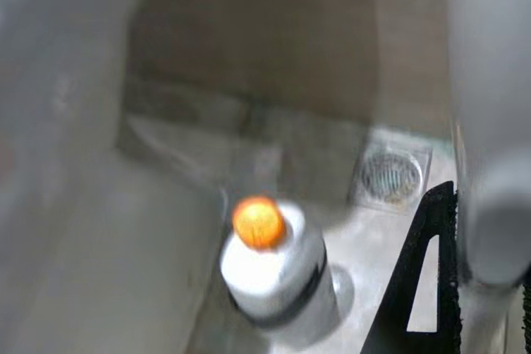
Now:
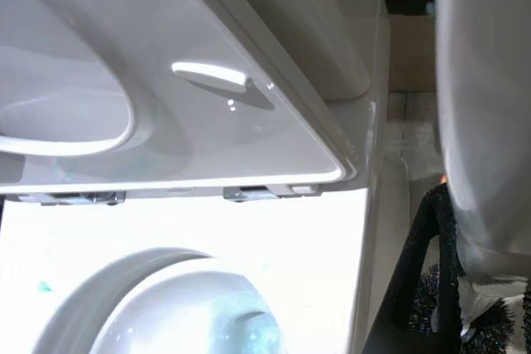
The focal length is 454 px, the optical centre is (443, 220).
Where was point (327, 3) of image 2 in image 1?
out of view
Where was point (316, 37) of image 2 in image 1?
out of view
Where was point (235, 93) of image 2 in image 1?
out of view
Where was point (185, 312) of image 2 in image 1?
out of view
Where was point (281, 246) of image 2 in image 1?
out of view
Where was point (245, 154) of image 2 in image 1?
out of view
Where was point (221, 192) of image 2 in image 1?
out of view
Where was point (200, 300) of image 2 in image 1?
out of view
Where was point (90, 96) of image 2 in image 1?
out of view
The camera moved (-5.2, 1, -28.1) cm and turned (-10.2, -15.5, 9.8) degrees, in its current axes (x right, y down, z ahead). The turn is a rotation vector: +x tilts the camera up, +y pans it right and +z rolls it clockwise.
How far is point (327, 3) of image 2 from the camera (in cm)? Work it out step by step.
Same point in image 1: out of view, so can't triangulate
Depth by eye: about 31.4 cm
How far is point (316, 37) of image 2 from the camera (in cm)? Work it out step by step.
Same point in image 1: out of view, so can't triangulate
Depth by eye: about 32.0 cm
